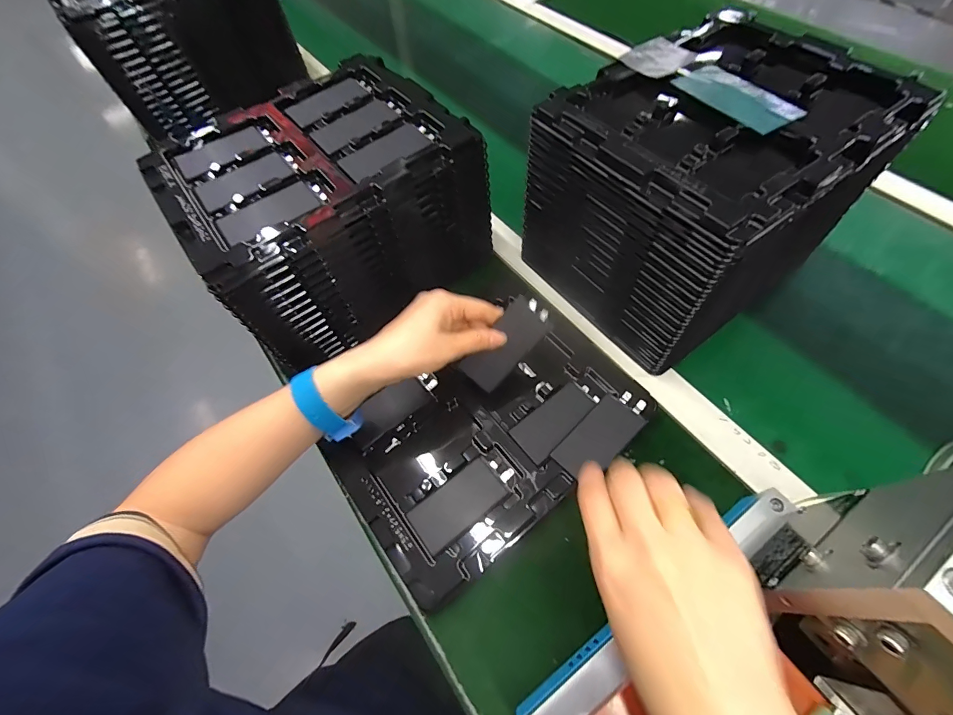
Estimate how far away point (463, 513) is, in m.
0.363
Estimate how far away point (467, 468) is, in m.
0.384
